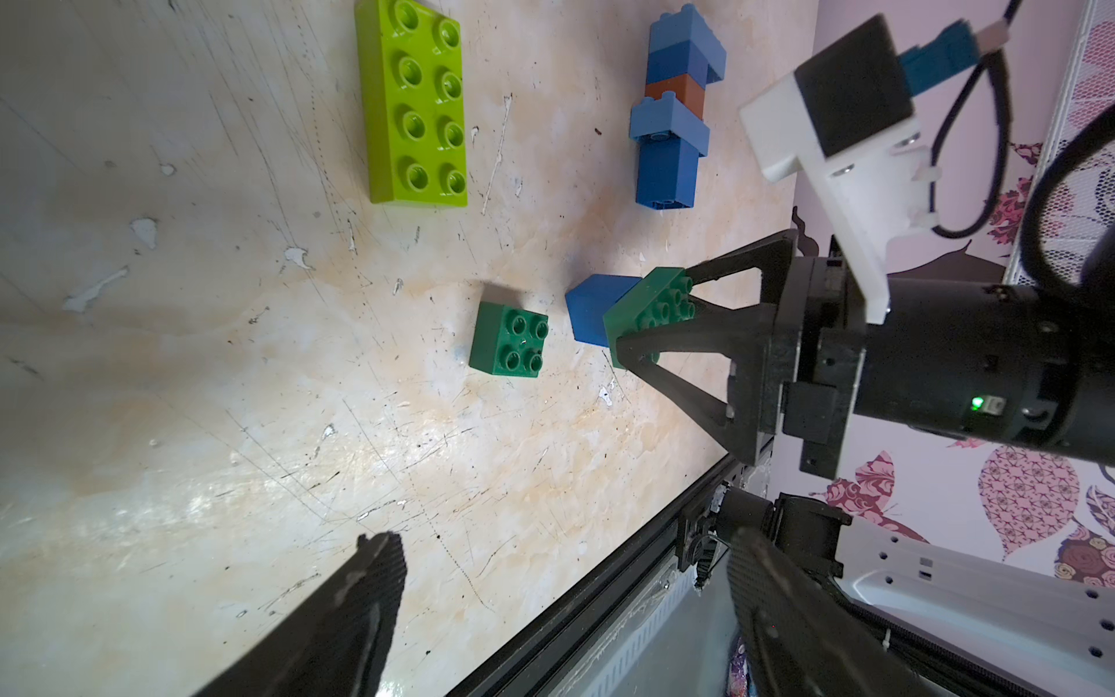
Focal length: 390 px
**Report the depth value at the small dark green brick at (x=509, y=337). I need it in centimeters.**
18.7cm

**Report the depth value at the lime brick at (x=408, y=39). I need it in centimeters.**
13.4cm

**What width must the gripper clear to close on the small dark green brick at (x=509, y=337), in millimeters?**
35mm

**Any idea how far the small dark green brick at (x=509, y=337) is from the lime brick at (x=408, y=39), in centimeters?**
11.3cm

